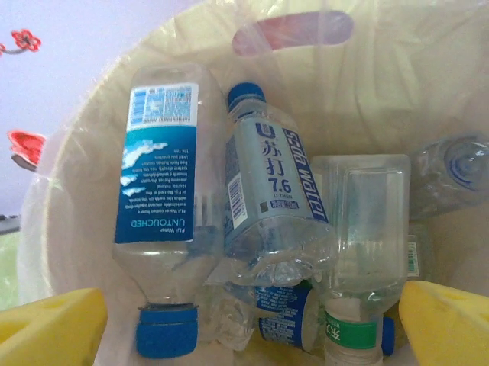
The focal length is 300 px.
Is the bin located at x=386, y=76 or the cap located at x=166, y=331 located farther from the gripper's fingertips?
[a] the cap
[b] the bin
b
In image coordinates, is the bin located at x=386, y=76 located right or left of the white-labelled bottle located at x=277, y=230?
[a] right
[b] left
a
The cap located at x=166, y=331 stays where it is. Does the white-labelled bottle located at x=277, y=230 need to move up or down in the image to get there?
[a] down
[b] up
a
